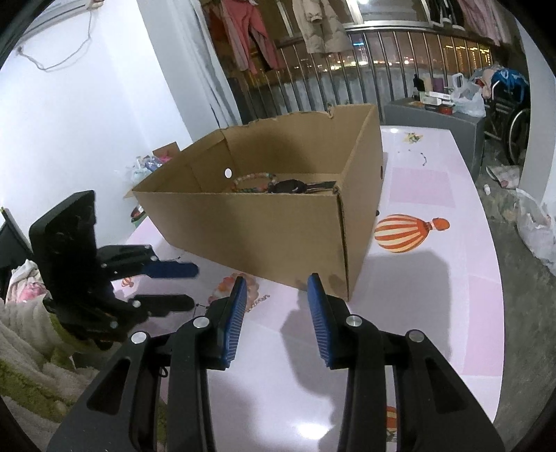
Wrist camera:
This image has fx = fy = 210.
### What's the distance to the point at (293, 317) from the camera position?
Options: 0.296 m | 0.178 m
0.178 m

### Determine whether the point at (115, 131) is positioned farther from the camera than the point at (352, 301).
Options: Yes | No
Yes

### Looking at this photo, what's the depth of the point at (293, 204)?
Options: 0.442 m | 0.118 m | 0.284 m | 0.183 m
0.118 m

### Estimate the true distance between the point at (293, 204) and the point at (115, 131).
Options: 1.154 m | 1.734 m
1.734 m

